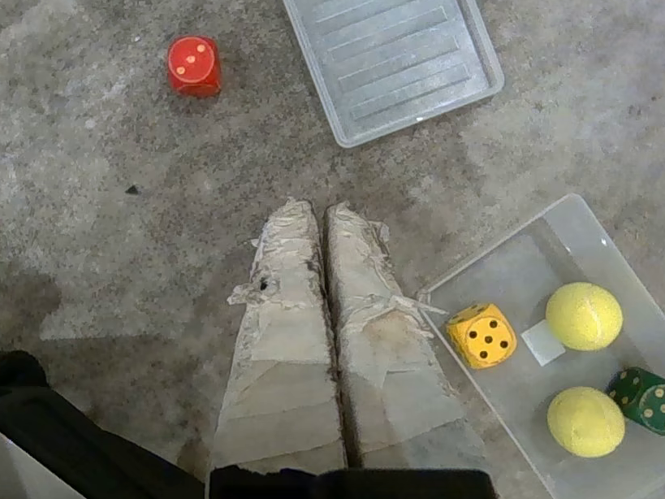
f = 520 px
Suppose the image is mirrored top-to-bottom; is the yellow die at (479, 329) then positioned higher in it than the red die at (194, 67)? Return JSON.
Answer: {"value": "yes"}
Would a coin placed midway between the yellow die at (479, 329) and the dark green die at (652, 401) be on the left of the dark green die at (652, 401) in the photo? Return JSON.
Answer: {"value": "yes"}
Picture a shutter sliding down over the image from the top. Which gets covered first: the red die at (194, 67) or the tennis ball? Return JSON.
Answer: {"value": "the red die"}
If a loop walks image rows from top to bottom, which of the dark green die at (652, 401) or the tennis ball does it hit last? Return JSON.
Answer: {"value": "the dark green die"}
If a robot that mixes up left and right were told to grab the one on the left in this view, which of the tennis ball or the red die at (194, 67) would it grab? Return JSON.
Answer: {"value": "the tennis ball"}
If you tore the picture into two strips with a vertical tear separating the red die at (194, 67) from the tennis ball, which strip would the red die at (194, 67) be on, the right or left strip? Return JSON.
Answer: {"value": "left"}
